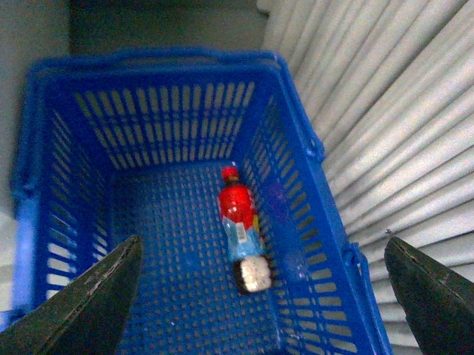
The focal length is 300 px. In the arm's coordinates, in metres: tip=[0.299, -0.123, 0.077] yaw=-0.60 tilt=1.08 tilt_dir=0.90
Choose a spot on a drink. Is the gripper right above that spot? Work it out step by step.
Drink: pixel (238, 214)
Spot straight below the gripper: (199, 333)
Offset right in the image ≈ 0.052 m
Offset up in the image ≈ 0.190 m
Image right, in the arm's axes = (cos(yaw), sin(yaw)) = (cos(-0.60), sin(-0.60)) = (0.825, -0.565)
Image up, in the arm's axes = (-sin(yaw), cos(yaw)) = (0.565, 0.825)
Move = offset right · image right + offset up · image up = 0.052 · (0.825, -0.565) + 0.190 · (0.565, 0.825) = (0.150, 0.127) m
New position = tip + move = (0.299, -0.123) + (0.150, 0.127) = (0.449, 0.004) m
Length of the move = √(0.150² + 0.127²) = 0.197 m
Lined up (within 0.02 m)? 0.197 ≥ 0.02, so no
